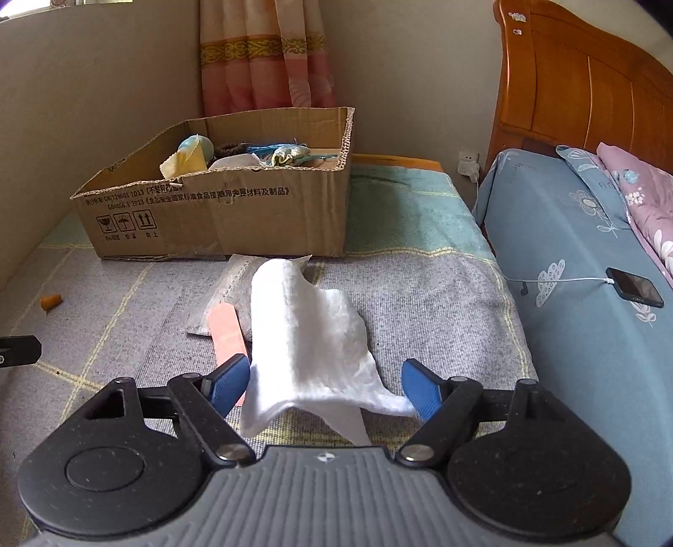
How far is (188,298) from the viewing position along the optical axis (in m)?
0.221

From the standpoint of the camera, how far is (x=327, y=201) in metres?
0.206

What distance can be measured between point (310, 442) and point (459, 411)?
0.097 metres

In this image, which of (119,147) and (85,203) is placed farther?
(119,147)

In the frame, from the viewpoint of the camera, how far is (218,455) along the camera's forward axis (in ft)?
0.181

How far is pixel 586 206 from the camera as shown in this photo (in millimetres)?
580

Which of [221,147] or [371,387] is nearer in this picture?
[371,387]

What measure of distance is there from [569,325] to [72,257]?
79.4cm

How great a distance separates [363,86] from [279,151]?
2.880ft

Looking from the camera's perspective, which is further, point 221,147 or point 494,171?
point 494,171

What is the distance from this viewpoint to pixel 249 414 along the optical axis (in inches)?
4.60

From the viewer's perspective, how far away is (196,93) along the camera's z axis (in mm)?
670

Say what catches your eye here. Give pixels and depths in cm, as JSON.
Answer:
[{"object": "cardboard box", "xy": [236, 218], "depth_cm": 22.1}, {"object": "white cloth", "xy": [308, 336], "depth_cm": 13.6}]

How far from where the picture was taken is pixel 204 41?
581mm

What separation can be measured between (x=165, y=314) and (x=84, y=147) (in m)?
0.416

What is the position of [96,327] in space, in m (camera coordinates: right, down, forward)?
(-0.183, 0.031, 0.200)

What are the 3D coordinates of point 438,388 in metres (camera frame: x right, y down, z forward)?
(0.036, 0.032, 0.093)

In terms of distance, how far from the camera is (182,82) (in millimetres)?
596
